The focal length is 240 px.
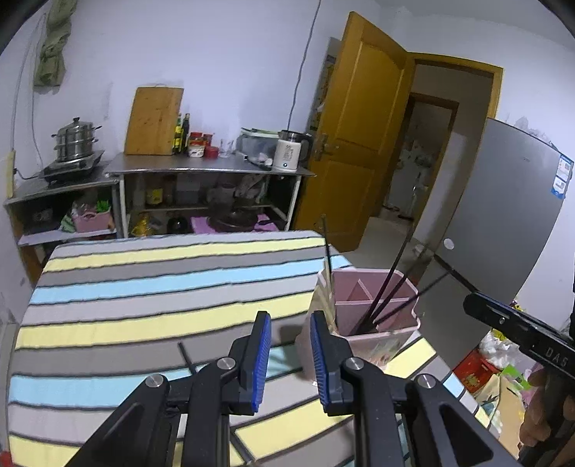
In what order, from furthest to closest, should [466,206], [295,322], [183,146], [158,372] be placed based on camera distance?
[183,146], [466,206], [295,322], [158,372]

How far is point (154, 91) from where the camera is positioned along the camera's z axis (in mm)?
1070

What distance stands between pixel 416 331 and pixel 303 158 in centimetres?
117.0

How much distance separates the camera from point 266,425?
0.22 m

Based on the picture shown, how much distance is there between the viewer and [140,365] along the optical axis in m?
0.24

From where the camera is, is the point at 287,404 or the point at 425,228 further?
the point at 425,228

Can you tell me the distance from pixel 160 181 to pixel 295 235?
105.9cm

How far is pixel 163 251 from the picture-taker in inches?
18.92

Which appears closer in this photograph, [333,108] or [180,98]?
[180,98]

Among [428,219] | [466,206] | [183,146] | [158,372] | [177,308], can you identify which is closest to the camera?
[158,372]

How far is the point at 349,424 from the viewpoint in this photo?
228mm

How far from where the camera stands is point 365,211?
2.02m

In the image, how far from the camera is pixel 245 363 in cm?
7.4

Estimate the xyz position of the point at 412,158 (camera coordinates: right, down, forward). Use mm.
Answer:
(2003, -1265, 3349)

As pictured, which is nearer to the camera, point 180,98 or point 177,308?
point 177,308

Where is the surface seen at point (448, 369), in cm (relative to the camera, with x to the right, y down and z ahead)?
(31.1, 25.4, 32.2)

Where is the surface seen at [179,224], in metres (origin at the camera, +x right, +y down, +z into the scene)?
(-0.719, -0.070, 1.470)

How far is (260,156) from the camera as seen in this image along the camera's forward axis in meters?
1.43

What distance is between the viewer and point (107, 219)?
923 millimetres

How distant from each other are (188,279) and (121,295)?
0.452ft

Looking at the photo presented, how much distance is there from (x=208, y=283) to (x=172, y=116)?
4.043 feet

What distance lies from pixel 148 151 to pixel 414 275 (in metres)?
2.40

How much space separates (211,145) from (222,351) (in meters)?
1.45
